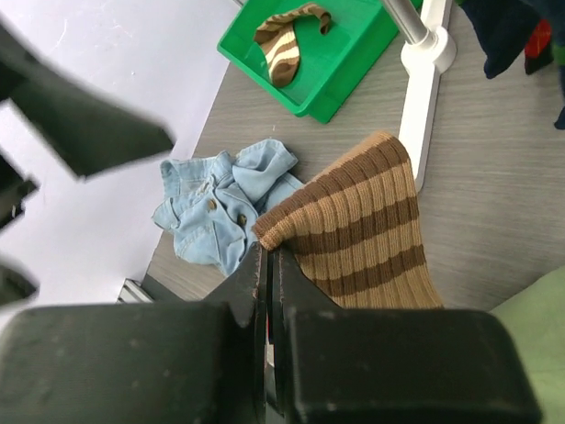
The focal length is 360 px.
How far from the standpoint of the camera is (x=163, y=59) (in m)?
0.776

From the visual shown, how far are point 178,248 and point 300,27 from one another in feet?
1.488

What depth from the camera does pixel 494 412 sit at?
0.029 metres

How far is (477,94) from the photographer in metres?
0.385

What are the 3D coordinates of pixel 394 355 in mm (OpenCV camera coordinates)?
(10, 13, 32)

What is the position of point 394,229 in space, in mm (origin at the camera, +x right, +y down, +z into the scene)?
(45, 7, 146)

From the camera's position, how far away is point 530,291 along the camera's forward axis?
0.851 feet

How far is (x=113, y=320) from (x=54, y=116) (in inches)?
7.29

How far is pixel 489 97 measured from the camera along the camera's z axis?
0.375 m

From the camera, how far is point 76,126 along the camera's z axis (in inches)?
7.03

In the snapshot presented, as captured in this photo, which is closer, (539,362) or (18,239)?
(539,362)

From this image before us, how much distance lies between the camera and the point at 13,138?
2.078 ft

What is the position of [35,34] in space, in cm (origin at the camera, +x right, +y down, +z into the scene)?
(-43.9, -31.6, 62.7)

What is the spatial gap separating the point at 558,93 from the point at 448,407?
40.8 cm

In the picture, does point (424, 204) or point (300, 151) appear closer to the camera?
point (424, 204)

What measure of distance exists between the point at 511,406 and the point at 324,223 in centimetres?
10.7

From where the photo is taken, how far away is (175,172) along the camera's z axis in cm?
72.0

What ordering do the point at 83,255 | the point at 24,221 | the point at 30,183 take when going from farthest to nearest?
the point at 83,255 > the point at 24,221 > the point at 30,183

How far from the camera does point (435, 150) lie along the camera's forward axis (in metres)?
0.398

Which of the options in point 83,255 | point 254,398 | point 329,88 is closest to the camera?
point 254,398

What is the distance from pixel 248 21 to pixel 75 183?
476 millimetres

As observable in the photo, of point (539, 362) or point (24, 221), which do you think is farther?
point (24, 221)

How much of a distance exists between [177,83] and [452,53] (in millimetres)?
594
